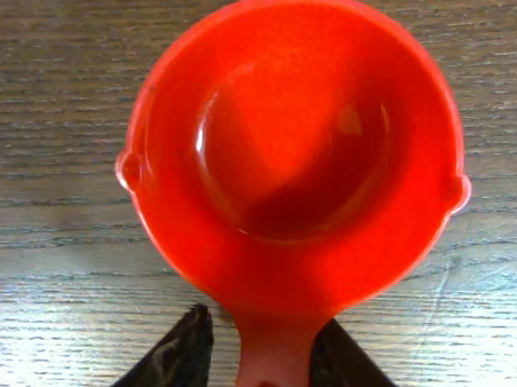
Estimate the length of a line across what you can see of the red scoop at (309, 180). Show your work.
Real span ≈ 6.3 cm
Edges: (165, 256), (455, 104)
Apparent span = √((455 − 165)² + (256 − 104)²) = 327 px
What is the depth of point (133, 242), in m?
0.10
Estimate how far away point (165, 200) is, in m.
0.08
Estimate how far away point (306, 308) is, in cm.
7.6
